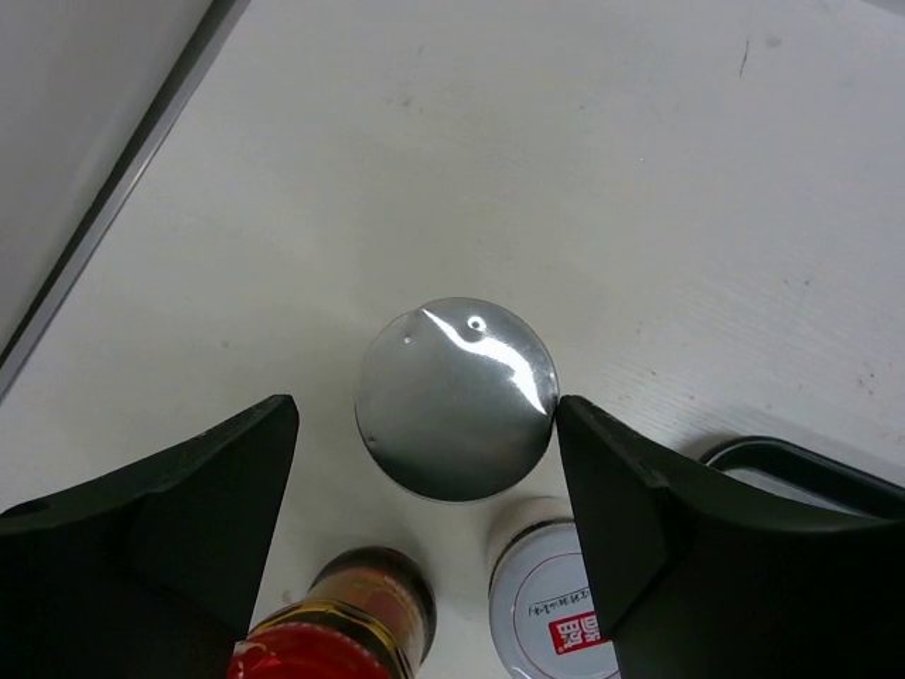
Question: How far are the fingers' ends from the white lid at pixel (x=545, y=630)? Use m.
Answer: approximately 0.102 m

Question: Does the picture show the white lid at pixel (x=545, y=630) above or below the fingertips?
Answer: below

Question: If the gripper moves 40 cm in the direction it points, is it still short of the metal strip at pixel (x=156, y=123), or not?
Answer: nope

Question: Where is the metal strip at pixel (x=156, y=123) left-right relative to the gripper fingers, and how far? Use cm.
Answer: 18.2 cm left

